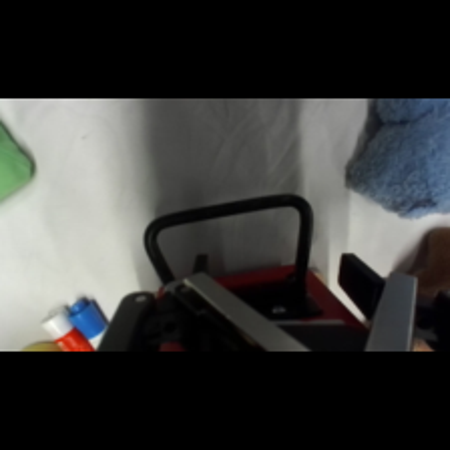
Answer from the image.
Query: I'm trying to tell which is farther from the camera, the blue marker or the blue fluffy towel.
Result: The blue marker.
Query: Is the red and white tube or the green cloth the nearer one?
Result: The green cloth.
